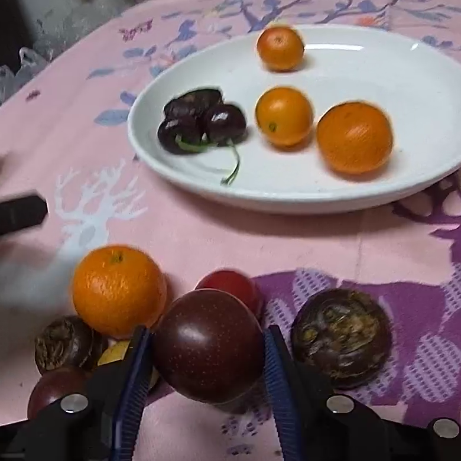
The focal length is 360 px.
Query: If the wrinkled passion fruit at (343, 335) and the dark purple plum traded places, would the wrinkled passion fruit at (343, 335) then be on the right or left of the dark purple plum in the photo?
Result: left
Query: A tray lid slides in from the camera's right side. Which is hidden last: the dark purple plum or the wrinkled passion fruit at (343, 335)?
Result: the dark purple plum
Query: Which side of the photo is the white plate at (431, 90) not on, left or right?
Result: left
